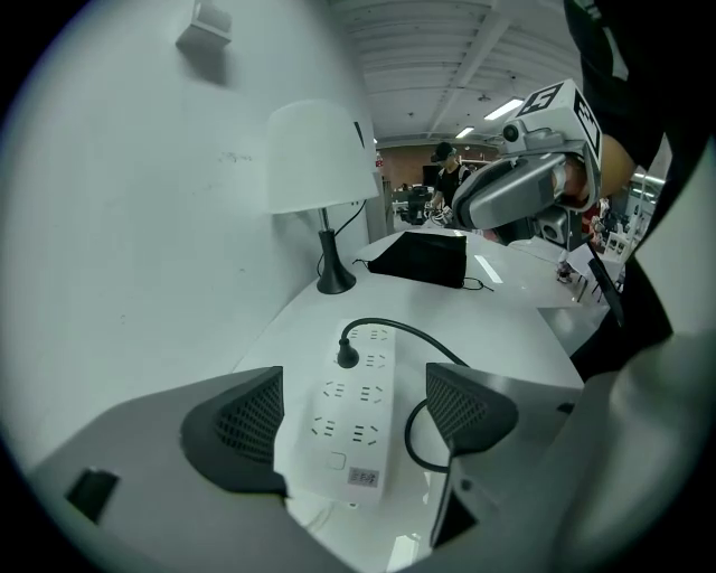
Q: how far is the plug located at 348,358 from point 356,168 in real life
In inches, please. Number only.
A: 11.0
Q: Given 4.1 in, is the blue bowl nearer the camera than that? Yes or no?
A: no blue bowl in view
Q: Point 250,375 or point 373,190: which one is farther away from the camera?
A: point 373,190
